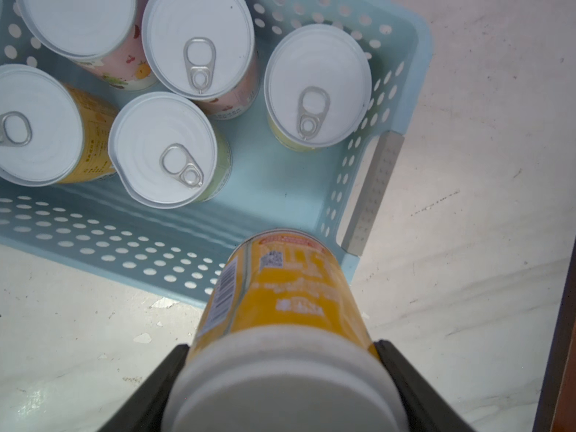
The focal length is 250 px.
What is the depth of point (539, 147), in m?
0.251
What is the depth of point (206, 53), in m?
0.169
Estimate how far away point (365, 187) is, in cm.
17.1
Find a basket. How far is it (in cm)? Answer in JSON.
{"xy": [83, 225], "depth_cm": 20.5}
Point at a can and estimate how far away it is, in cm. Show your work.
Location: (198, 34)
Edges: (148, 60), (257, 60)
Size in pixels = 257 − 148 = 109 px
Physical size ≈ 7.4 cm
Depth = focal length × physical size / size in pixels = 250 × 7.4 / 109 = 17.0 cm
